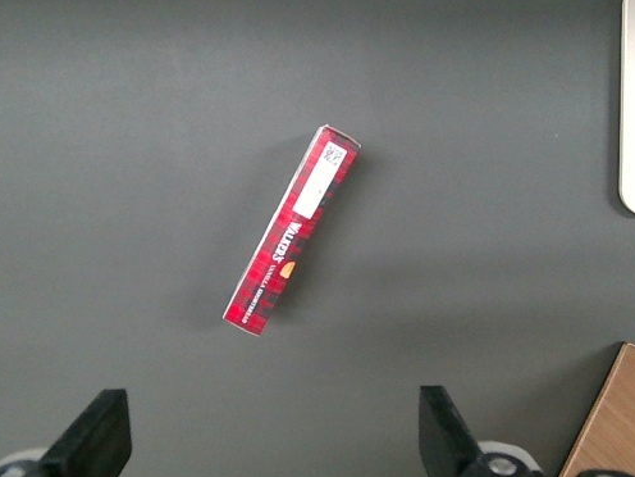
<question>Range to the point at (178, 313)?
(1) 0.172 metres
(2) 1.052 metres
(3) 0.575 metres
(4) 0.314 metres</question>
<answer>3</answer>
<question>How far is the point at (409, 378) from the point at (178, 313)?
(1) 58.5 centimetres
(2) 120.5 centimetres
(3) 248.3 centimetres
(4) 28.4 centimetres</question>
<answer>4</answer>
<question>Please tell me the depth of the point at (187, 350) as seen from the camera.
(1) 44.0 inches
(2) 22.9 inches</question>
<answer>2</answer>
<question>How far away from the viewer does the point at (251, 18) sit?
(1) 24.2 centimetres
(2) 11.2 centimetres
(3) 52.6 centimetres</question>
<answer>3</answer>
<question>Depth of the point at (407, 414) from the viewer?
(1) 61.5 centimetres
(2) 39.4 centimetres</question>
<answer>1</answer>
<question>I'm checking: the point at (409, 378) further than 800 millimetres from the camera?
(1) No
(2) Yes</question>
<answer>1</answer>
